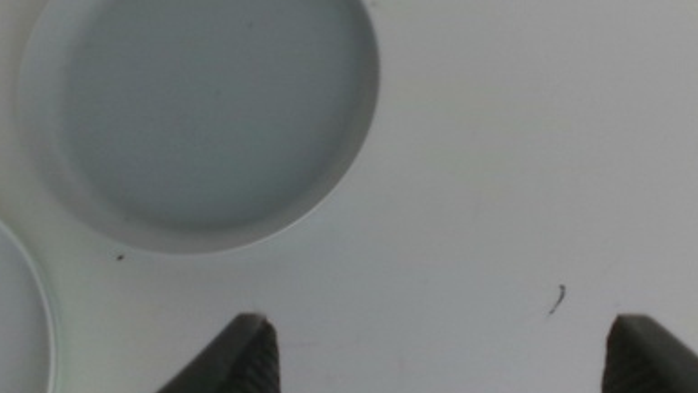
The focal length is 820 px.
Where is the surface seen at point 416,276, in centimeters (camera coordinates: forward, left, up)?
(39.6, -3.2, -3.8)

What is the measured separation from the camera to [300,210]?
40.1 cm

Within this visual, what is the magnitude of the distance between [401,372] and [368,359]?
0.02 m

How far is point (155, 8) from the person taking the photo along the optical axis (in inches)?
17.63

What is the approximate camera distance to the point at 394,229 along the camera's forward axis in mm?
402

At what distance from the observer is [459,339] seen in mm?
386

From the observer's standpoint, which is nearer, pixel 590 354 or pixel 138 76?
pixel 590 354

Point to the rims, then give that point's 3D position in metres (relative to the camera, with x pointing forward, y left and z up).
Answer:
(198, 86), at (0.434, 0.079, 0.058)

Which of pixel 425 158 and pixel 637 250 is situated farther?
pixel 425 158

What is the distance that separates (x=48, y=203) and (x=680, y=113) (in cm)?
32.1

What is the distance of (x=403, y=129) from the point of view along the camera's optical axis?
41.3cm

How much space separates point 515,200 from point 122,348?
0.667 feet

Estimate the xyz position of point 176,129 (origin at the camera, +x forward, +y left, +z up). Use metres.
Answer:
(0.431, 0.089, 0.035)

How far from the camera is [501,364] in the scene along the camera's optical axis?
0.38 m

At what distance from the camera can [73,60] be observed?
444 millimetres

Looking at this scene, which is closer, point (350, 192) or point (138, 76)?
point (350, 192)

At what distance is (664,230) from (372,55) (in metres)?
0.17

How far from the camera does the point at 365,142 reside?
39.9 centimetres
